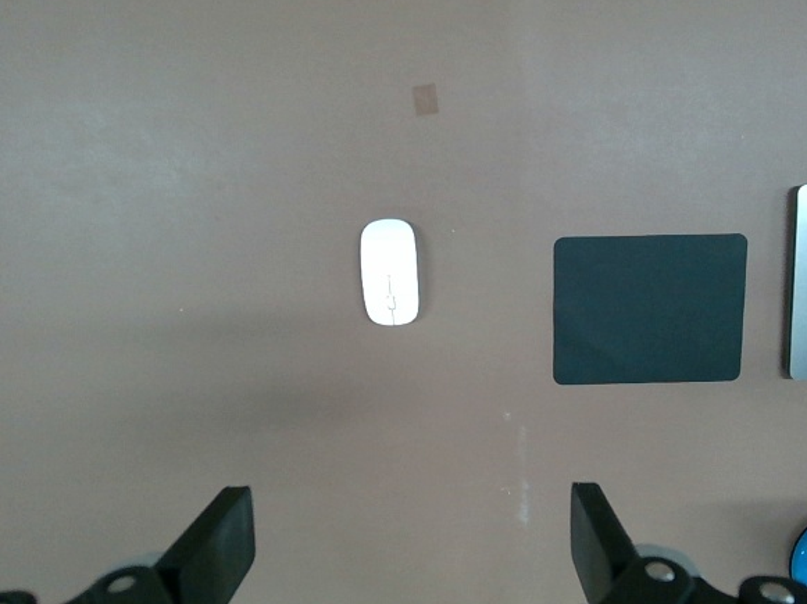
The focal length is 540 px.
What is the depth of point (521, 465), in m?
0.61
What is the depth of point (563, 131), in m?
0.56
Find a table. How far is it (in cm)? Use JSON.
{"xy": [210, 158], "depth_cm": 56.3}
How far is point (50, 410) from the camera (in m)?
0.60
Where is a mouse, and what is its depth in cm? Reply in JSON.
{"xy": [390, 271], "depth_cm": 56.4}
